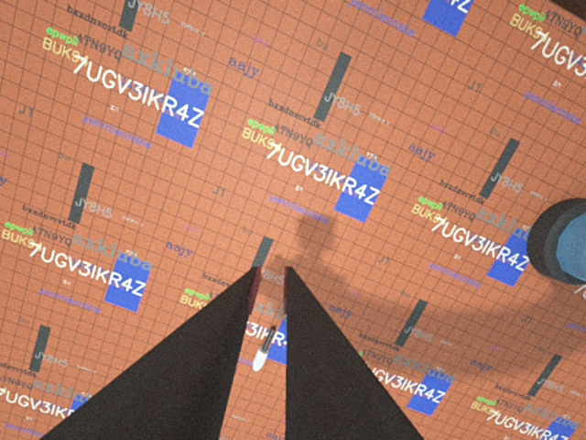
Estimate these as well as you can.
need to line the fingers up with the plug, which way, left or right?
=> left
need to line the fingers up with point (298, 174), which way, left or right?
=> right
need to line the fingers up with point (22, 238), which way, left or right?
=> left
need to line the fingers up with point (381, 199), which way, left or right?
=> right
Estimate how much forward motion is left before the fingertips come level with the plug. Roughly is fine.
=> 0.08 m
